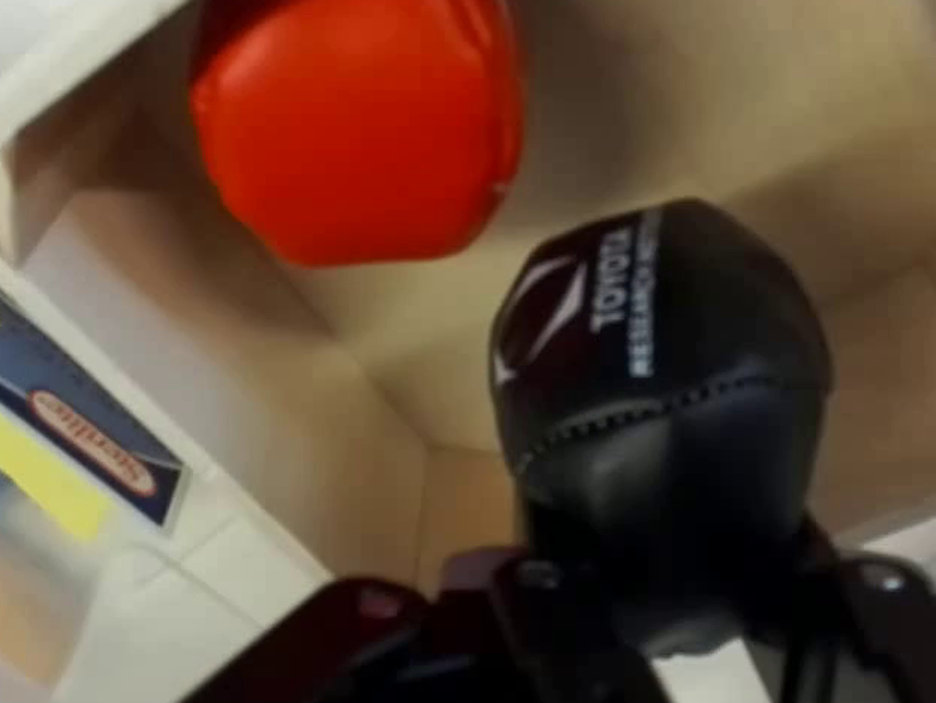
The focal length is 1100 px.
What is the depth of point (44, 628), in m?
0.285
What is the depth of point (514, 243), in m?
0.220
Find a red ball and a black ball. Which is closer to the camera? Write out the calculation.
Red ball: at (364, 110), depth: about 15.8 cm
Black ball: at (674, 357), depth: about 13.4 cm
Depths: 13.4 < 15.8
Closer to the camera: black ball
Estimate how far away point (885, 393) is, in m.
0.201
